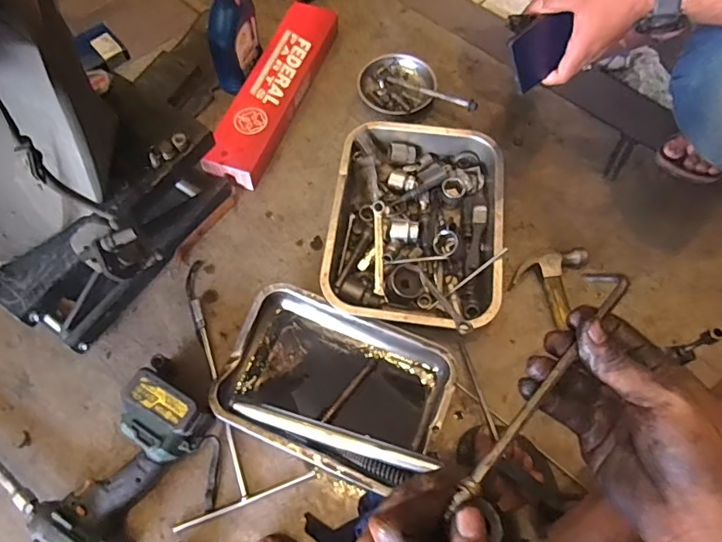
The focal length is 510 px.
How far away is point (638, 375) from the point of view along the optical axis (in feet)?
0.95

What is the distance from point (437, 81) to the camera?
3.447 feet

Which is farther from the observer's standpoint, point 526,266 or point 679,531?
point 526,266

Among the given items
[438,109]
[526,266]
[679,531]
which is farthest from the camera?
[438,109]

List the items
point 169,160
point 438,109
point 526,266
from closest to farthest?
point 169,160 < point 526,266 < point 438,109

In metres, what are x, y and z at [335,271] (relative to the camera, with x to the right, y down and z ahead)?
(-0.043, 0.000, 0.805)

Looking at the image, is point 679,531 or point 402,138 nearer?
point 679,531

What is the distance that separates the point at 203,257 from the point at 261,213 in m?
0.13

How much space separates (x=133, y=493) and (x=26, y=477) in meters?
0.17

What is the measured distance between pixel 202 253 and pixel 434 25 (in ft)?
2.31

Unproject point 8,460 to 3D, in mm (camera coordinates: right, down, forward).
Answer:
(-499, 268, 694)

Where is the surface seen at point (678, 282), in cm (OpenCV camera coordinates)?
(52.0, 1.9, 85.5)

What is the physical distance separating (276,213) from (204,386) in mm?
321

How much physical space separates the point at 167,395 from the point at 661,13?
0.78m

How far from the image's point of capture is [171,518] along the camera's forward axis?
0.68 meters

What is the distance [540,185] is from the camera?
0.94 meters

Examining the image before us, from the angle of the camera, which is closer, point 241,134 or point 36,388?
point 36,388

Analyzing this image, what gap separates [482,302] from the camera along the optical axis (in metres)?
0.78

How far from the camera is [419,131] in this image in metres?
0.89

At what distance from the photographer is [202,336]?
30.82 inches

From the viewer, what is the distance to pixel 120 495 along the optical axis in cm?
64.7

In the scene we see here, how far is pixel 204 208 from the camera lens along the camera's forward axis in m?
0.89

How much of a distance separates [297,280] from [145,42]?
0.70 metres
